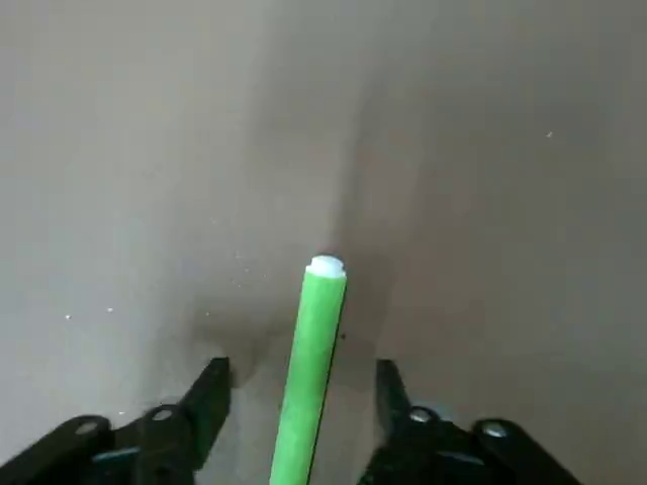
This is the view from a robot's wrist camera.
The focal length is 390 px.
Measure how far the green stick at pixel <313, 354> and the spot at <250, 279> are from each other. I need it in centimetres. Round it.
4cm
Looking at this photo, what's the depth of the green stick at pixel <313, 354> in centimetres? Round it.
14cm
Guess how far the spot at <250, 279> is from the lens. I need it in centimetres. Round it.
15cm
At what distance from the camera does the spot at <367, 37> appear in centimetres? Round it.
14cm
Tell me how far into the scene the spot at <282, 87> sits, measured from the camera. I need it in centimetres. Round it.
14cm
